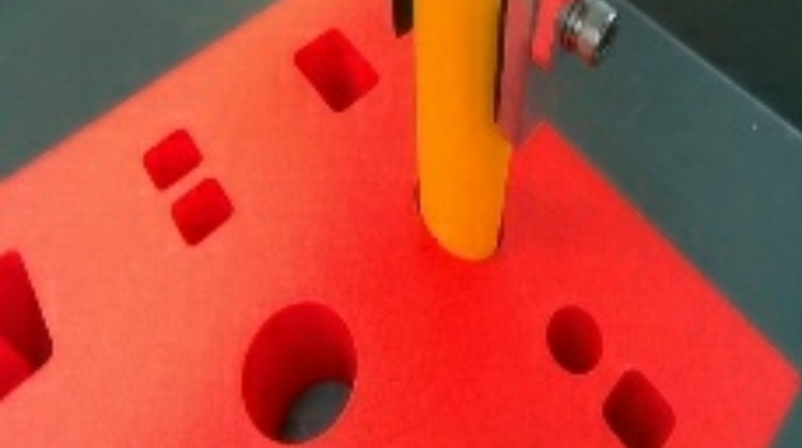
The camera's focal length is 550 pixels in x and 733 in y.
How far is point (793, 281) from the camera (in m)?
0.241
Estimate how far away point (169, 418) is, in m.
0.162
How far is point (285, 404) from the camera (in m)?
0.205
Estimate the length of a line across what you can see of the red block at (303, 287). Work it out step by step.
Physical size ≈ 22.9 cm
Edge pixels: (33, 287), (712, 287)
Apparent size = 712 - 33 = 679 px
